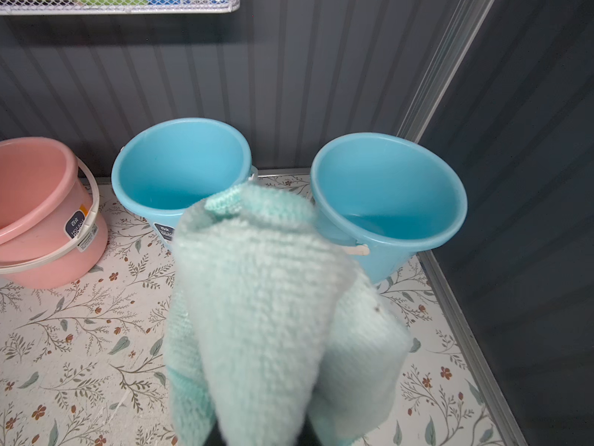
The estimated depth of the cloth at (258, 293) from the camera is 5.9 centimeters.
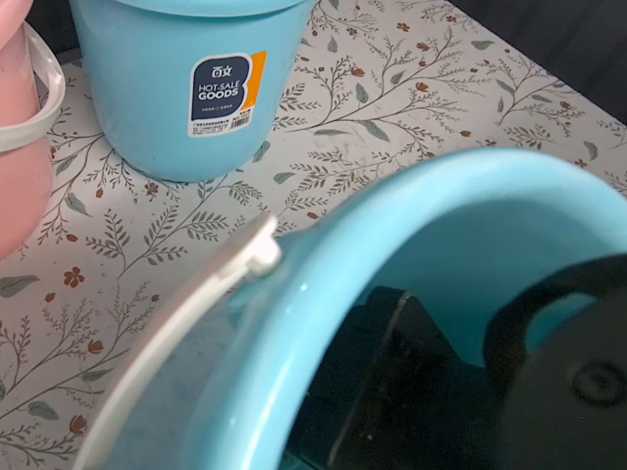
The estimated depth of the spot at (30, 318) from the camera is 28.0 centimeters.
